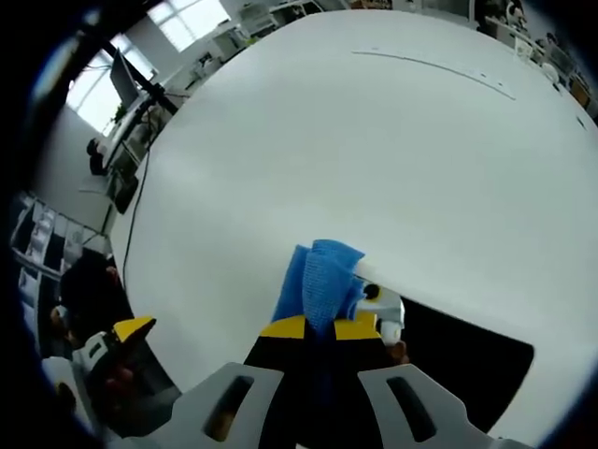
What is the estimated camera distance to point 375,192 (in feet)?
0.51

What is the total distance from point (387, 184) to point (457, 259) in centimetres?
8.5

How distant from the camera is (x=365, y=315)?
4.30 inches

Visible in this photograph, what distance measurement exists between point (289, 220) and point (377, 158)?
0.322 ft

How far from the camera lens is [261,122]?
0.763 feet

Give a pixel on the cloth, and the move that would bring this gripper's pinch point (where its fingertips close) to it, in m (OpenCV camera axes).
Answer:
[322,281], offset (-0.005, -0.027, -0.023)

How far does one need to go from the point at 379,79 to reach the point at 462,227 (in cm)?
22.2

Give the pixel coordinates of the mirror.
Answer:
(467, 360)

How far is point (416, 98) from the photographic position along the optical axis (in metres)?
0.18

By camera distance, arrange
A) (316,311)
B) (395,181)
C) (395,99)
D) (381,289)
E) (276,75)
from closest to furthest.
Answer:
(316,311)
(381,289)
(395,181)
(395,99)
(276,75)

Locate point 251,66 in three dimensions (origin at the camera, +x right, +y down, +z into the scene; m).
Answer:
(-0.145, -0.389, 0.340)

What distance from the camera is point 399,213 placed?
145 millimetres

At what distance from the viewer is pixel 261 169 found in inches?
7.92

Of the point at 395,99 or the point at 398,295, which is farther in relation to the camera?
the point at 395,99

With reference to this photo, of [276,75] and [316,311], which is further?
[276,75]

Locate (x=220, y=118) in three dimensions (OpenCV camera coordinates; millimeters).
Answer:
(-160, -192, 278)

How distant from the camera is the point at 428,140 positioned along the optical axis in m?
0.16

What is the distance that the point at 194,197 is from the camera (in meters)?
0.22
